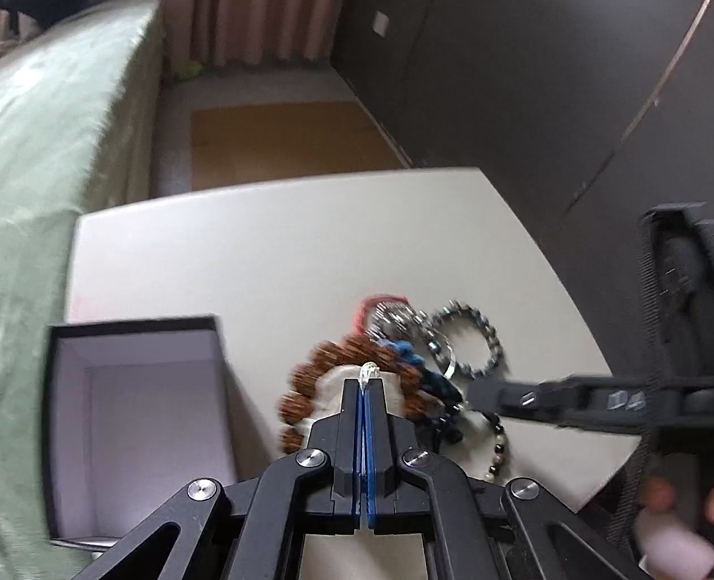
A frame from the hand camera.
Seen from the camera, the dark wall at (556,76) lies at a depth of 540 mm.
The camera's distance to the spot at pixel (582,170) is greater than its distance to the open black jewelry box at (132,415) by 394 mm.
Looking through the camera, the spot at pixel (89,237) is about 227 mm away.
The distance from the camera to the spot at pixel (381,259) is 281 mm.
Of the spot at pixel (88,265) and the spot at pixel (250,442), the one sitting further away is the spot at pixel (88,265).
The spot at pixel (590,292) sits 600 mm from the camera.
